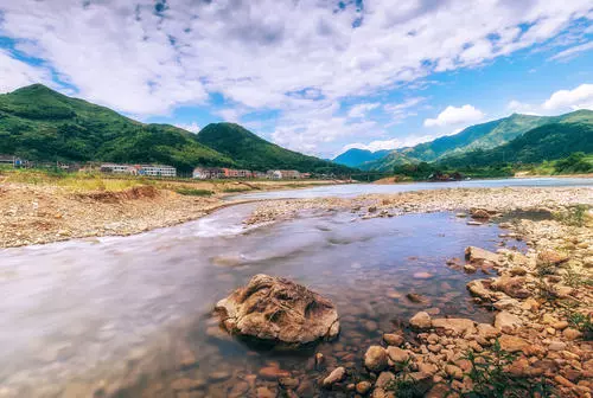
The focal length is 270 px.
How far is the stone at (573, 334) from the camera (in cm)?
492.4
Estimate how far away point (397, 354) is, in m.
4.730
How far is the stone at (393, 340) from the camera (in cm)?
528.5
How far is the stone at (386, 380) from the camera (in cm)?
419.1
